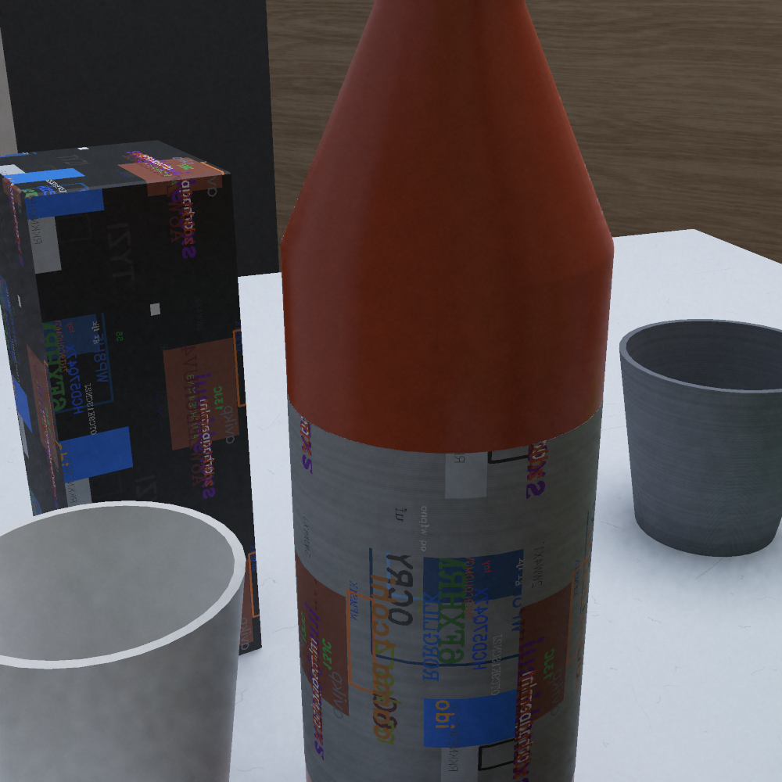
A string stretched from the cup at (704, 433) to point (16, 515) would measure 31.7 cm.
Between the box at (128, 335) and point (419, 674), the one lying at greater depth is the box at (128, 335).
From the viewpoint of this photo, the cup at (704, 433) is 44.0 cm away.
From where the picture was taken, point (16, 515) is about 50.9 cm away.
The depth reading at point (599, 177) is 269.0 cm.
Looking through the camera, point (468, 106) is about 21.2 cm away.
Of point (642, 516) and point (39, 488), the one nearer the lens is point (39, 488).
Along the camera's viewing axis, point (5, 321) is 38.4 cm out.
